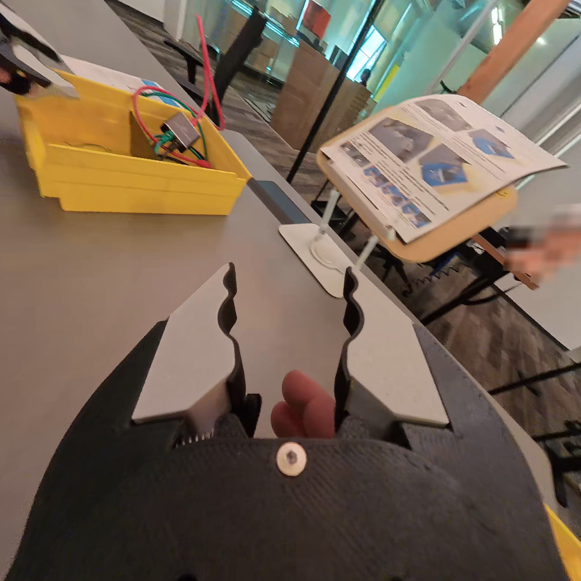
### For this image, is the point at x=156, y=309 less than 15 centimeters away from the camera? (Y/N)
N

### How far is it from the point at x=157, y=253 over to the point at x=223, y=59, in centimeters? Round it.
172 centimeters

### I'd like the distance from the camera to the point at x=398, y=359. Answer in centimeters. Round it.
8 centimeters

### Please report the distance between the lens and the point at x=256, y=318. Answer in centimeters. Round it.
39 centimeters

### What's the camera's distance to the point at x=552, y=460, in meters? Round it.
1.74 meters

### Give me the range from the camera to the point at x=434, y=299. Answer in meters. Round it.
2.55 meters

